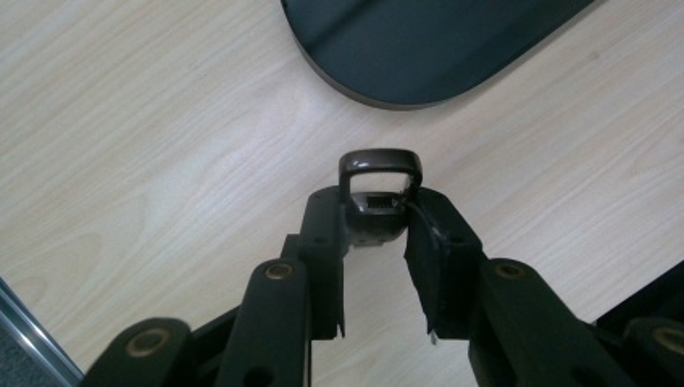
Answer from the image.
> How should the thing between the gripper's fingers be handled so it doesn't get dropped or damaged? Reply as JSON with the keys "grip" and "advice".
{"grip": "gentle but firm, from both sides", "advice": "Keep the fingers closed while moving, and lower it onto a surface before letting go."}
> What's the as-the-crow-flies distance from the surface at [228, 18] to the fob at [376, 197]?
18.0 centimeters.
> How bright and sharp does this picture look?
Adequately lit, slightly soft
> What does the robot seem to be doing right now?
Holding a small object over a table
